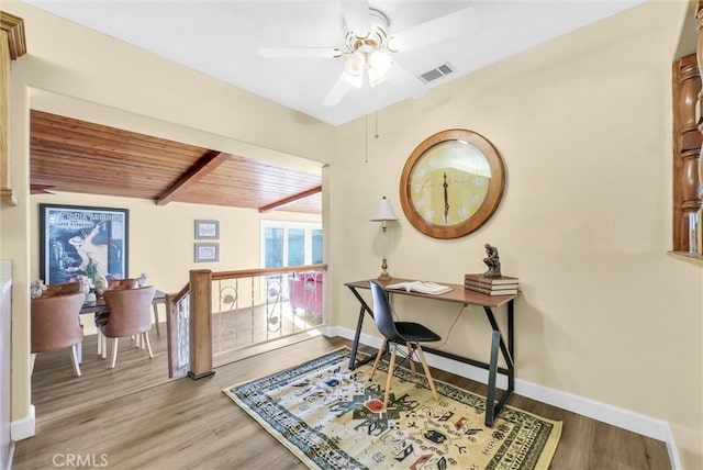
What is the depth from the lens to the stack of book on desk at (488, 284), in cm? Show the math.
Opposite edges: (463, 282), (519, 287)
Real size across the line of sight ≈ 40.2 cm
Apparent size = √((519 - 463)² + (287 - 282)²) = 56 px
Focal length ≈ 290 px
Depth = focal length × real size / apparent size = 290 × 40.2 / 56 = 208.2 cm
